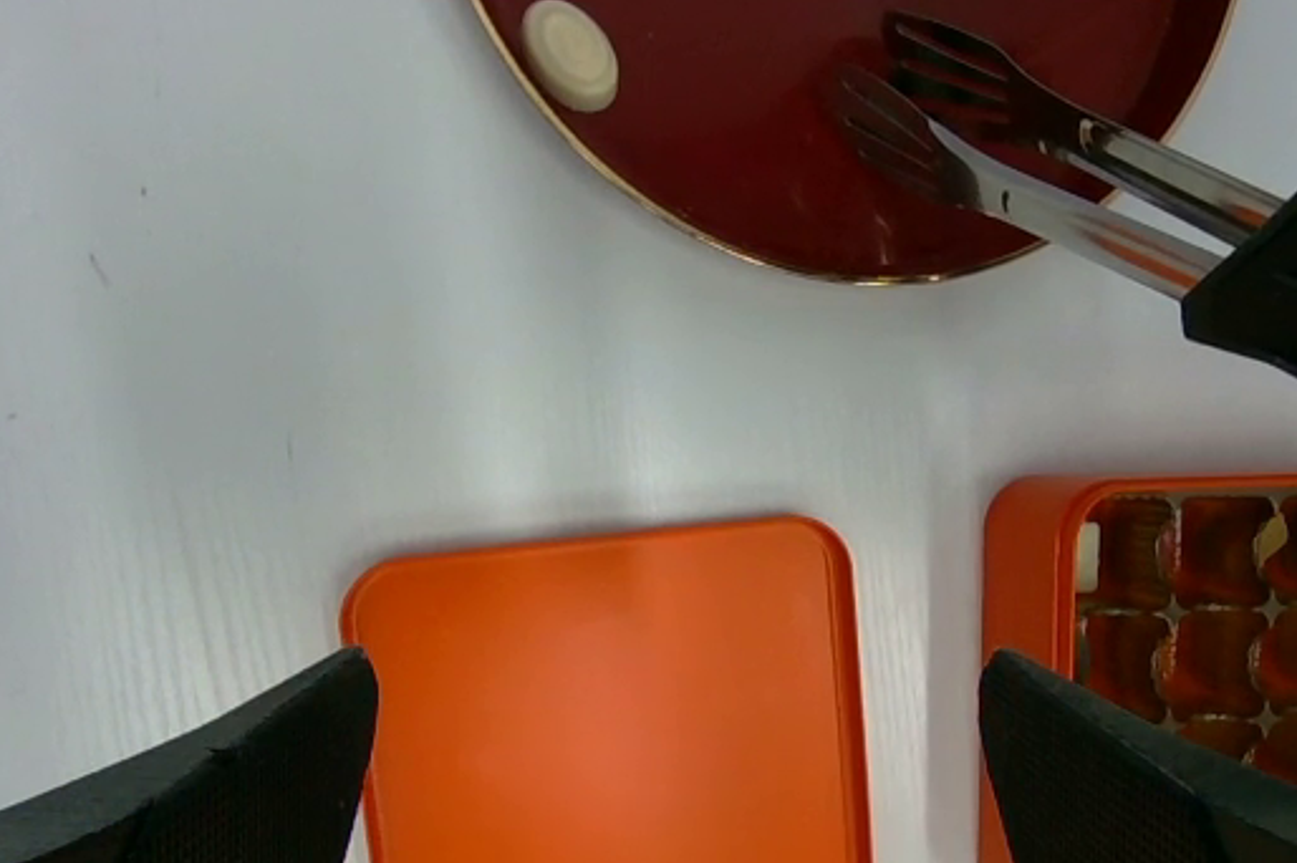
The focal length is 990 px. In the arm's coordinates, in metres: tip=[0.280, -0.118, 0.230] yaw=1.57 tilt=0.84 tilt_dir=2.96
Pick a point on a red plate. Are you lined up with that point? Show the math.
Red plate: pixel (727, 31)
Where the gripper would land if lowered vertically: (559, 570)
Gap right in the picture ≈ 0.059 m
Gap up in the picture ≈ 0.192 m
Picture right, in the arm's axes = (cos(yaw), sin(yaw)) = (cos(1.57), sin(1.57)) = (0.001, 1.000)
Picture up, in the arm's axes = (-sin(yaw), cos(yaw)) = (-1.000, 0.001)
Move = gap right × picture right + gap up × picture up = 0.059 × (0.001, 1.000) + 0.192 × (-1.000, 0.001) = (-0.192, 0.059) m
Goal = tip + move = (0.280, -0.118) + (-0.192, 0.059) = (0.088, -0.059) m
Length of the move = √((-0.192)² + 0.059²) = 0.201 m
Lined up (within 0.02 m)? 0.201 ≥ 0.02, so no
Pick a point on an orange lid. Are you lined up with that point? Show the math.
Orange lid: pixel (622, 813)
Where the gripper would land if lowered vertically: (559, 570)
Gap right in the picture ≈ 0.023 m
Gap up in the picture ≈ -0.092 m
Picture right, in the arm's axes = (cos(yaw), sin(yaw)) = (cos(1.57), sin(1.57)) = (0.001, 1.000)
Picture up, in the arm's axes = (-sin(yaw), cos(yaw)) = (-1.000, 0.001)
Move = gap right × picture right + gap up × picture up = 0.023 × (0.001, 1.000) + (-0.092) × (-1.000, 0.001) = (0.092, 0.023) m
Goal = tip + move = (0.280, -0.118) + (0.092, 0.023) = (0.372, -0.095) m
Length of the move = √(0.092² + 0.023²) = 0.095 m
Lined up (within 0.02 m)? 0.095 ≥ 0.02, so no
